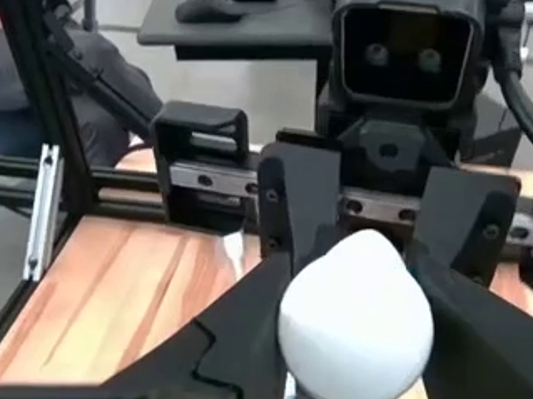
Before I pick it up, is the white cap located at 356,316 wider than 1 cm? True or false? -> true
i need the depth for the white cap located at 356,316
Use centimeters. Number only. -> 7.9
